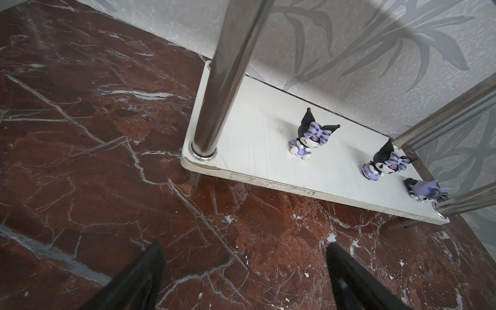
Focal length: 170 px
Question: Tell me whether the dark figurine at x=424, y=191 needs to go down or up in the image to reach the striped bow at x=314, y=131.
Answer: up

Question: Relative to the striped bow, is the dark figurine on the left or the right in the image?
Answer: right

